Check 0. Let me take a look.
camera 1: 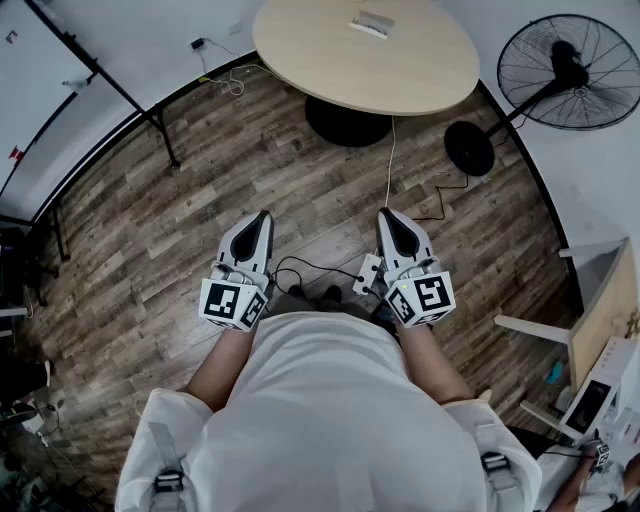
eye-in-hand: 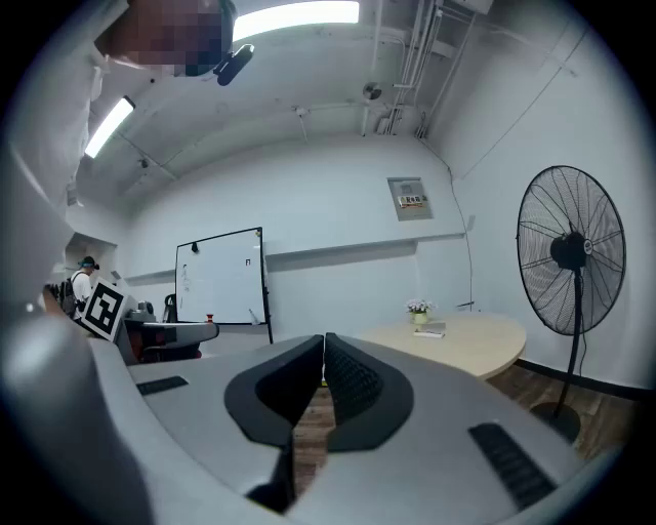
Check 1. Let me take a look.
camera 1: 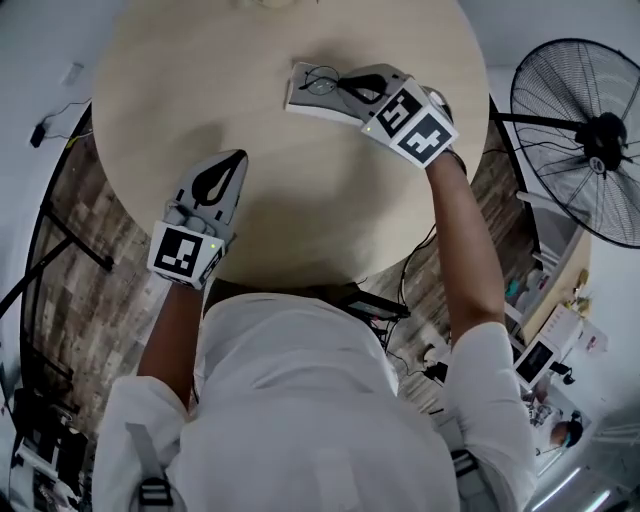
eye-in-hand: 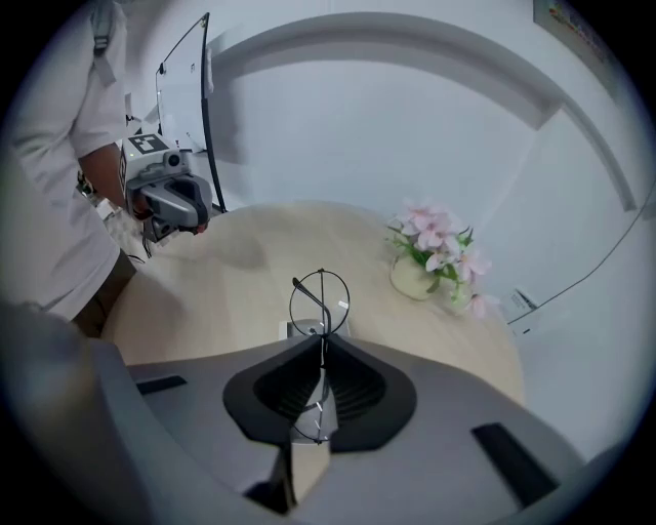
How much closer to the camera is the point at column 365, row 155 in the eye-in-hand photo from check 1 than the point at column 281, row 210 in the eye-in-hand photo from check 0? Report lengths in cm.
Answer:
96 centimetres
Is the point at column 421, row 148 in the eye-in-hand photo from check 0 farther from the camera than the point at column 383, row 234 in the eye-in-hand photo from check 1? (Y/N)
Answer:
Y
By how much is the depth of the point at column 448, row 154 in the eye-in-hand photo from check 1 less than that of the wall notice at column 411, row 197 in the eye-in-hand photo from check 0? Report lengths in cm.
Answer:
116 centimetres
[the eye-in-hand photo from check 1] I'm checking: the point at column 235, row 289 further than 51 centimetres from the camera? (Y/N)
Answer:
N
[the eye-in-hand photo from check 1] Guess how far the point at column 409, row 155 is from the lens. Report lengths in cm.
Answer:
58 centimetres
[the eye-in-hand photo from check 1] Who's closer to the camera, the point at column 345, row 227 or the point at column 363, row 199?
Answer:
The point at column 345, row 227
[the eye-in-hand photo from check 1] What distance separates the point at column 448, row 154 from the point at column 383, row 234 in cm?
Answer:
51 centimetres
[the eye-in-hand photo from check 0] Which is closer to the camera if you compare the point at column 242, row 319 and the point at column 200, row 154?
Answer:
The point at column 242, row 319
